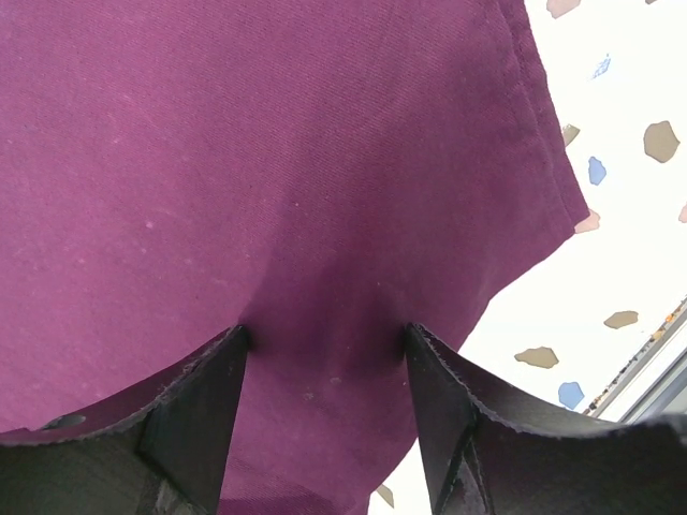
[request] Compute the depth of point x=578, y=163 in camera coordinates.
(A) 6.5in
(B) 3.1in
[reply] (A)
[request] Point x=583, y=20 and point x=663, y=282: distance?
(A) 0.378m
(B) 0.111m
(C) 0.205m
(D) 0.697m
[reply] (B)
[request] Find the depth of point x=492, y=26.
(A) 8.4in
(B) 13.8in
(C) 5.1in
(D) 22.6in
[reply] (C)
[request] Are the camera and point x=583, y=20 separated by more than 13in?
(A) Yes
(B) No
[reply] (B)
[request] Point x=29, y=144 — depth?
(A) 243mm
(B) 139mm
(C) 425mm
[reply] (B)
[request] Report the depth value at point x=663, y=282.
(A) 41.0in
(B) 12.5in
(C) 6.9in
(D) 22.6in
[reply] (C)
